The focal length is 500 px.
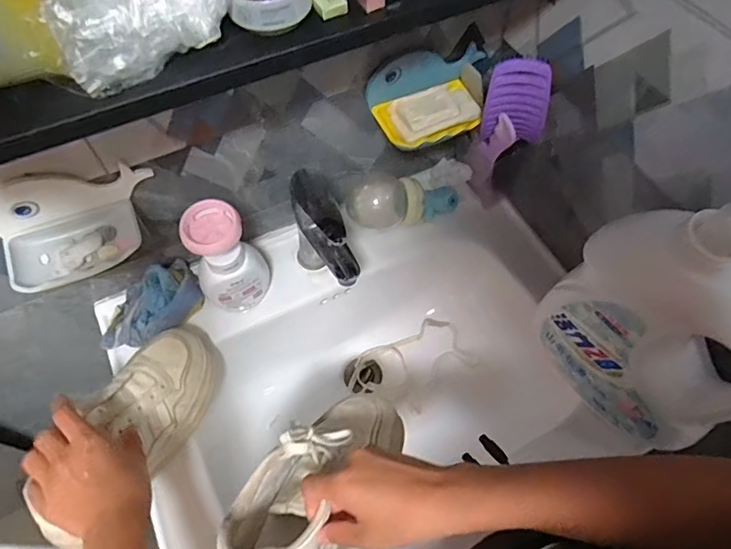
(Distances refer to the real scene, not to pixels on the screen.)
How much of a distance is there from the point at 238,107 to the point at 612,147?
1.297 ft

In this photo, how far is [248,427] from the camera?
2.298 ft

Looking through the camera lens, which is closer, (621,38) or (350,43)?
(350,43)

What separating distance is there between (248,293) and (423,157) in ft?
1.029

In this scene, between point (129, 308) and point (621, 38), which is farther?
point (129, 308)

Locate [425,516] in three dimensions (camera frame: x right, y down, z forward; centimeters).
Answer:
(4.3, 17.3, 35.6)

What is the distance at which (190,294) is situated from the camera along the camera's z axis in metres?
0.619

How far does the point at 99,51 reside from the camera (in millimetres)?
331

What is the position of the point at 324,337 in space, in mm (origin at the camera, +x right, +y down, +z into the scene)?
(-63, 96, 761)

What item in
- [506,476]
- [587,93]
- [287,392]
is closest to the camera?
[506,476]

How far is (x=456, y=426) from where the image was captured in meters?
0.684

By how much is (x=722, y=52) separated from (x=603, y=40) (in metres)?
0.122

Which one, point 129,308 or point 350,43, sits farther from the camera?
point 129,308

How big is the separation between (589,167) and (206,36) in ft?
1.402

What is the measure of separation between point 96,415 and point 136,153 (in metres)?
0.271

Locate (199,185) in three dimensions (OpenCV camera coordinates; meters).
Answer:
(-0.205, -0.109, 0.615)

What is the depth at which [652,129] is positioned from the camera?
1.549ft

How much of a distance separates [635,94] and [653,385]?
278mm

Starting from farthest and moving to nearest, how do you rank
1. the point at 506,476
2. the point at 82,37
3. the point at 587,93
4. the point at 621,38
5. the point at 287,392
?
the point at 287,392
the point at 587,93
the point at 621,38
the point at 506,476
the point at 82,37

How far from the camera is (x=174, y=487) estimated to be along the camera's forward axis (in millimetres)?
549

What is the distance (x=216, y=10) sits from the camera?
35.1cm

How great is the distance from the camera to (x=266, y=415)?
713mm

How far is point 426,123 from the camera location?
57.3cm
